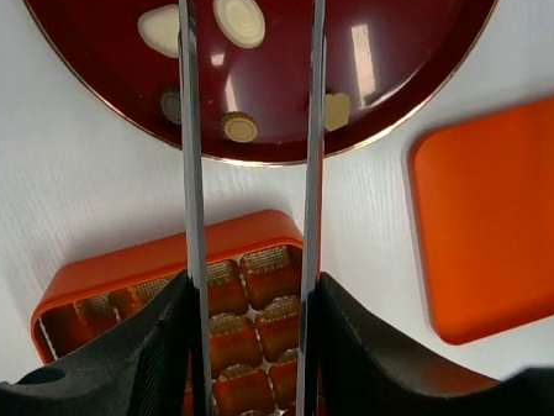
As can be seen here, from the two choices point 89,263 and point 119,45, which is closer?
point 119,45

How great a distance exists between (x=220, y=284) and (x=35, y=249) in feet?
0.430

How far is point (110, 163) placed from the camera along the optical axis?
32.2cm

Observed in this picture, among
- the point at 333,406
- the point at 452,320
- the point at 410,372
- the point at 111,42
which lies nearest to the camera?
the point at 410,372

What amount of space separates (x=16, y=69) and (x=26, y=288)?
15.0 centimetres

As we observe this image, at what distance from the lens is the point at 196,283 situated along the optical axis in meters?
0.134

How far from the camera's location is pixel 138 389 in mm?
71

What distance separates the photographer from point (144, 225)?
339 mm

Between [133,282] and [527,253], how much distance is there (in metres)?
0.315

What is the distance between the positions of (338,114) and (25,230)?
22.6cm

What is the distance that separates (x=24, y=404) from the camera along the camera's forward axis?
42 millimetres

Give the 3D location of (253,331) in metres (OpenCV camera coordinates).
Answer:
(-0.017, 0.088, 0.344)

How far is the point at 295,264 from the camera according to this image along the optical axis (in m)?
0.345

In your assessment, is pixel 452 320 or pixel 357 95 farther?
pixel 452 320

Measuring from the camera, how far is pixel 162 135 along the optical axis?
11.74 inches

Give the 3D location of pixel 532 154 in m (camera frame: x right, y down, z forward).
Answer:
(0.196, -0.041, 0.376)

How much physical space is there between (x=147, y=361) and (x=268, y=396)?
292 mm

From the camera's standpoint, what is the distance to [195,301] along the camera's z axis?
0.127m

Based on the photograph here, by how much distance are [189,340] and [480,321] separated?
14.31 inches

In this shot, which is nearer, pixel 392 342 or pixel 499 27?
pixel 392 342

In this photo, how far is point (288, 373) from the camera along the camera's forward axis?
35.4cm

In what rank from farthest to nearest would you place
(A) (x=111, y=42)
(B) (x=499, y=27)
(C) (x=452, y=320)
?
(C) (x=452, y=320), (B) (x=499, y=27), (A) (x=111, y=42)

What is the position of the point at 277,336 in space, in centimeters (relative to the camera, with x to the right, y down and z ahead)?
(0.0, 9.5, 35.6)
